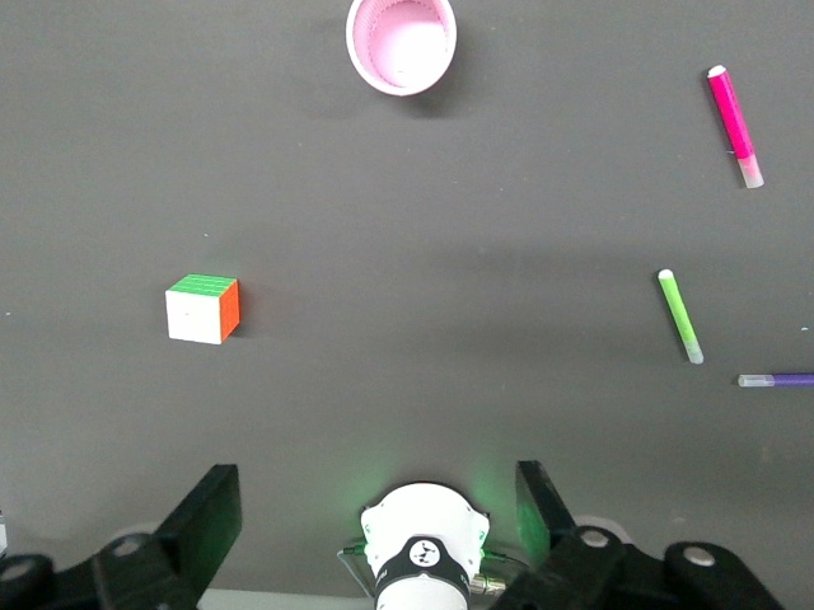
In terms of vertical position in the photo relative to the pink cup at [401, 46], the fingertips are further down.
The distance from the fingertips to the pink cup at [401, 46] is 0.449 m.
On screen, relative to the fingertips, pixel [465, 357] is higher.
